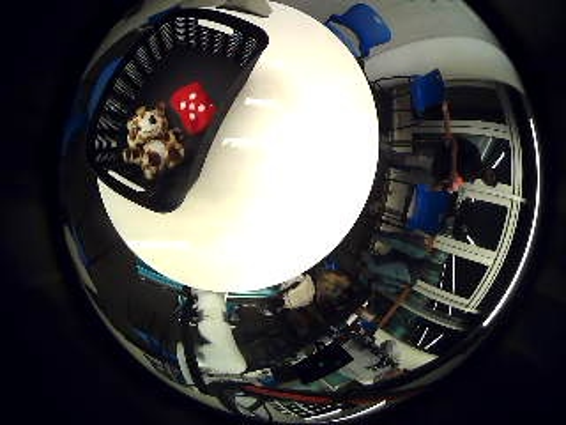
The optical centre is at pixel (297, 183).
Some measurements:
Input: Guess how far the spot at <367, 174> is from the lens. Answer in metres. A rough figure will do. Just the number.
Output: 0.56
Input: Does the spot at <416, 147> sit beyond the 4.6m mark from the camera? True or false?
Output: False
Input: Which has more distance from the camera: the spot at <379, 117> or the spot at <223, 206>?
Output: spot at <379, 117>
